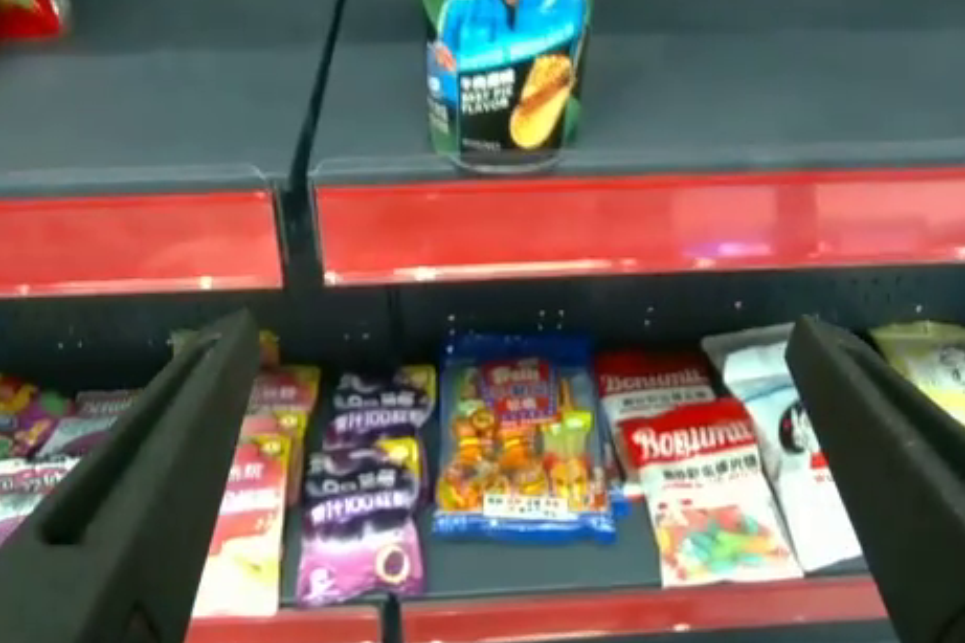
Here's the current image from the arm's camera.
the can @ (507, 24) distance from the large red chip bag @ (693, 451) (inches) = 18.9
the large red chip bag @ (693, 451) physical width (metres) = 0.107
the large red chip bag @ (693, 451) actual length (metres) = 0.166
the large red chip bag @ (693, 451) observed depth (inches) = 25.1
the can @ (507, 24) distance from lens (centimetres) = 24.6
